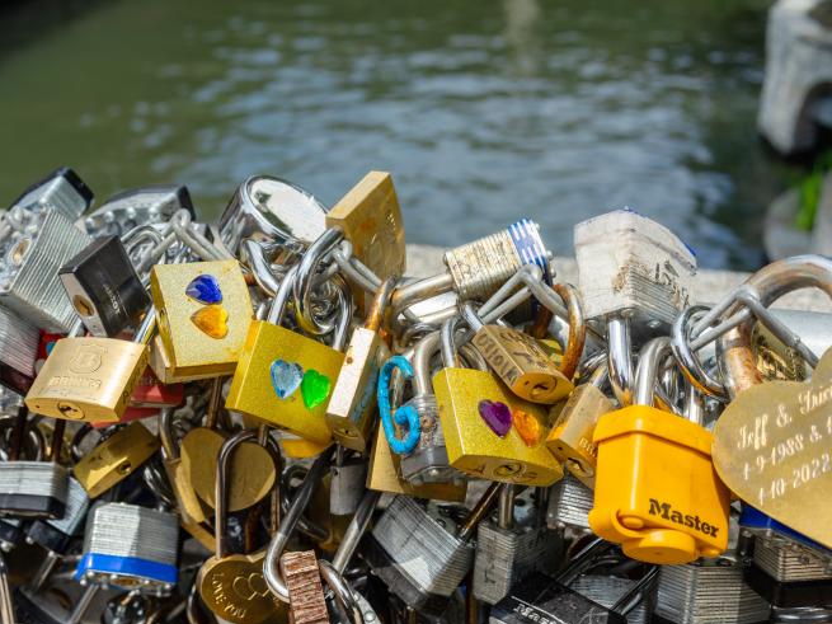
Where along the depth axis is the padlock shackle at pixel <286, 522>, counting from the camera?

68.8 cm.

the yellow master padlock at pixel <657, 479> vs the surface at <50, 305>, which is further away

The surface at <50, 305>.

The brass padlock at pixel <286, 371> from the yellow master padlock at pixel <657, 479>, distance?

16.0 cm.

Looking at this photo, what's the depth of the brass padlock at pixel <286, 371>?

65.2 cm.

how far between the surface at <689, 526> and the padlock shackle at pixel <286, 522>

18.6 cm.

